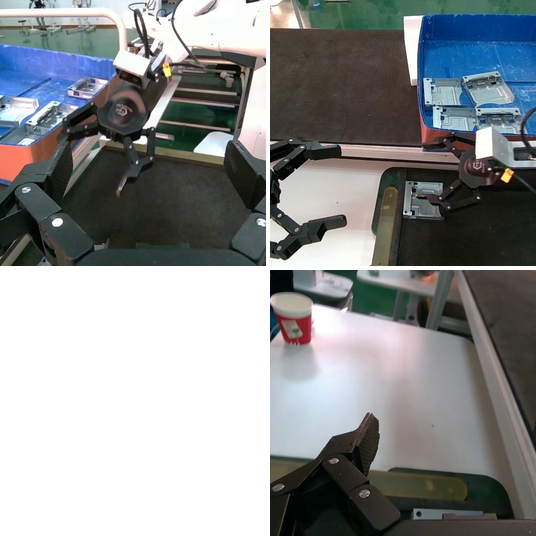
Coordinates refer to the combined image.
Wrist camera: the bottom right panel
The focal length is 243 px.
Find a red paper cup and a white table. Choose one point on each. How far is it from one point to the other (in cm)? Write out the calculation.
Red paper cup: at (294, 316), depth ≈ 54.6 cm
White table: at (370, 380), depth ≈ 58.5 cm
Offset across the image ≈ 21.6 cm
Depth offset = 58.5 - 54.6 = 3.9 cm
Straight-line distance = √(offset across the image² + depth offset²) = √(21.6² + 3.9²) = 21.9 cm
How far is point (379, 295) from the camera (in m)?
2.68
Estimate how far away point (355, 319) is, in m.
0.77
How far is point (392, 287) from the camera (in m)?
1.16
